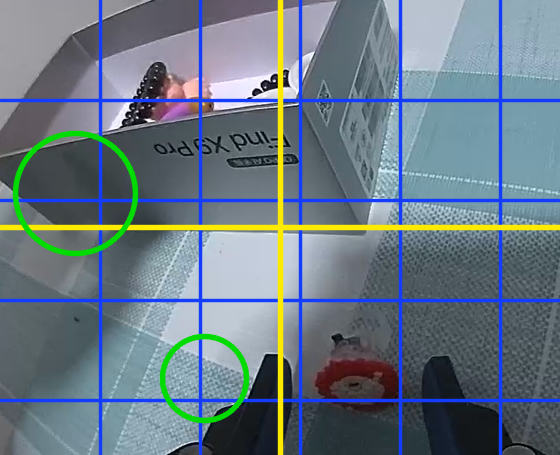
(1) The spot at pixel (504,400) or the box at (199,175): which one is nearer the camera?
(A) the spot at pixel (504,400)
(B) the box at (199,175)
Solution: A
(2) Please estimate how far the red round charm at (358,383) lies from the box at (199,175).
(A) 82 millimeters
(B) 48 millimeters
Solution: A
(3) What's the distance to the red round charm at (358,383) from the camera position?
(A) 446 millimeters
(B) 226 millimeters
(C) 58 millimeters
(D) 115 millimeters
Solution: D
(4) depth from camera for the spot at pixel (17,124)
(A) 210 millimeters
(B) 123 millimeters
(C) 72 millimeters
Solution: A
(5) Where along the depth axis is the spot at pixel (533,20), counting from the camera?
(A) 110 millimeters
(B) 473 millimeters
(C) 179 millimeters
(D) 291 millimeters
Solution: C
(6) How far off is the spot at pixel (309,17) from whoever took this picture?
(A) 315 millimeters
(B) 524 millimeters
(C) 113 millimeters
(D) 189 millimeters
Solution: D
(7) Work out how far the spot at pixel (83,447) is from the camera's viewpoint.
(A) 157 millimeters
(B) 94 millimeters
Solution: A
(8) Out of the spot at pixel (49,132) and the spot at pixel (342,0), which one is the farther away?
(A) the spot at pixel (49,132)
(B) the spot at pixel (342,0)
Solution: A
